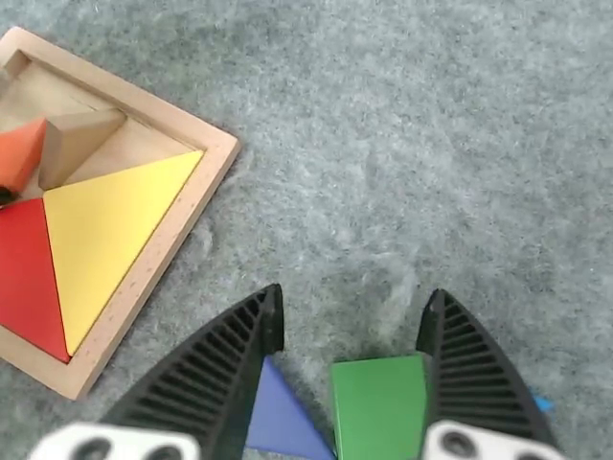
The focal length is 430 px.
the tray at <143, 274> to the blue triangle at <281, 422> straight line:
84mm
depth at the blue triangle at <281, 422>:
172mm
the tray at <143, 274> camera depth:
188mm
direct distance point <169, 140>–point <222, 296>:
79mm
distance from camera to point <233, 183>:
204mm
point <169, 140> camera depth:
207mm
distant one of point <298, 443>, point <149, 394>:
Point <298, 443>
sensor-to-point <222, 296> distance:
191mm
